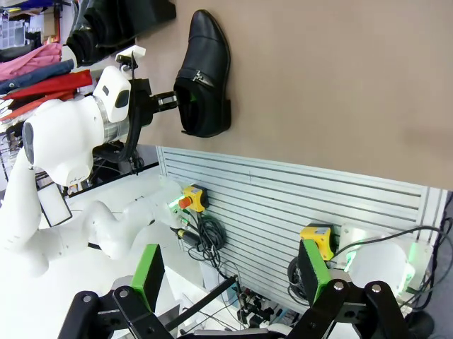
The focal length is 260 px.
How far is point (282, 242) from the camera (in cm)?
76.4
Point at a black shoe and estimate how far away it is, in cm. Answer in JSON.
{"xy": [200, 85], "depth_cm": 47.0}
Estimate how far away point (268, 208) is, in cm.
75.7
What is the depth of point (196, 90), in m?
0.48
